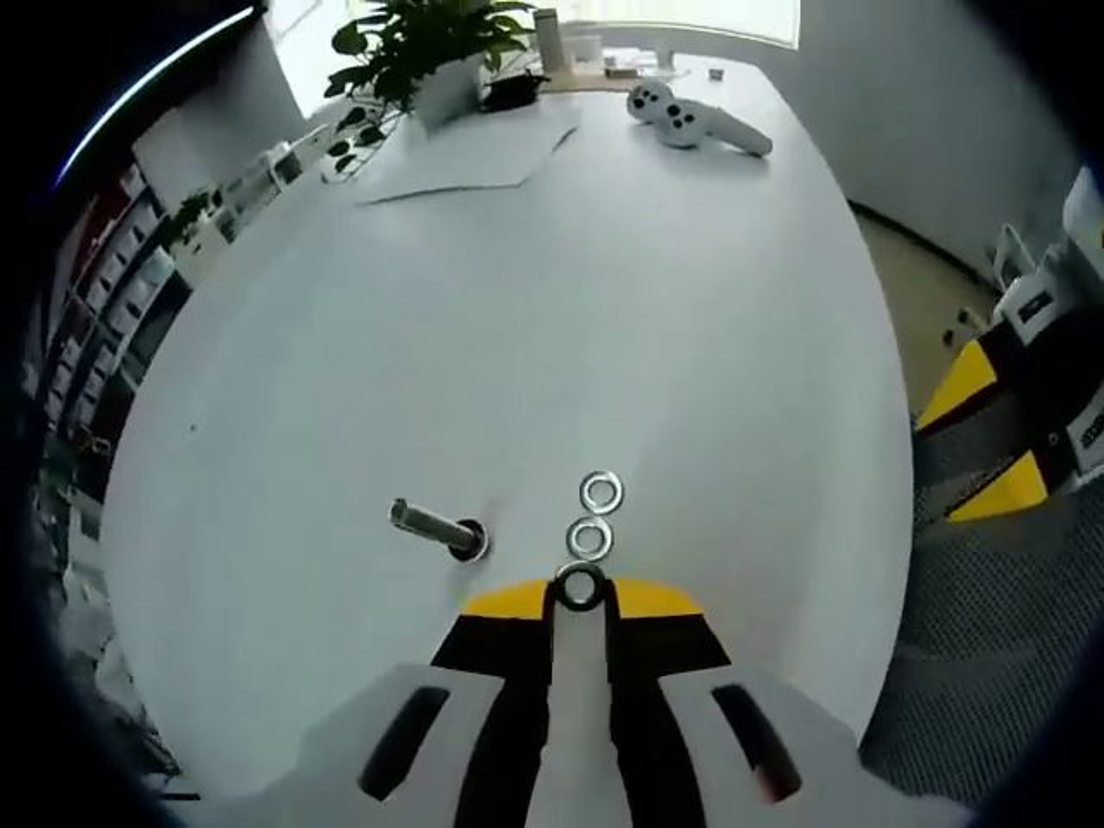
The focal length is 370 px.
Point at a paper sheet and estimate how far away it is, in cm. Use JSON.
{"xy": [485, 150], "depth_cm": 35.8}
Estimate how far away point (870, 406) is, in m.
0.154
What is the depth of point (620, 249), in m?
0.227
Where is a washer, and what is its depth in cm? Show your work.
Pixel: (592, 478)
Opposite edges: (580, 493), (623, 493)
Size in the image = 623 − 580 = 43 px
Physical size ≈ 1.9 cm
Distance = focal length × physical size ÷ size in the image = 370 × 1.9 ÷ 43 = 16.3 cm
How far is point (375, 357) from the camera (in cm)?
21.4
